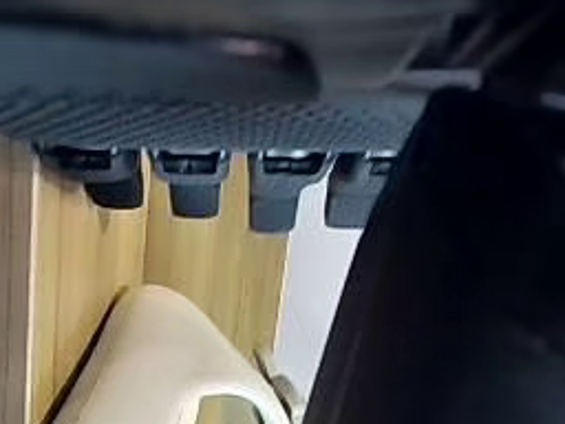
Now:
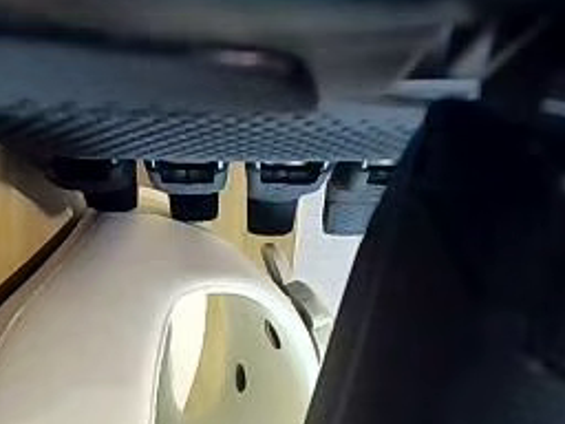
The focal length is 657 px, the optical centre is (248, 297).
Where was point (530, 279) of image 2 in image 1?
on the gripper
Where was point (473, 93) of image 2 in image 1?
on the gripper
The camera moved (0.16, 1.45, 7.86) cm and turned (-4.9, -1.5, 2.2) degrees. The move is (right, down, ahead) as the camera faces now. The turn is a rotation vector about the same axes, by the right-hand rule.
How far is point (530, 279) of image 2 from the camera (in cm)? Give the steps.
Same point in image 1: it moves with the camera, so can't triangulate
Depth ≈ 4.3 cm
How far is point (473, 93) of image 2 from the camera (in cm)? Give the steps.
Same point in image 1: it moves with the camera, so can't triangulate
Depth ≈ 5.0 cm
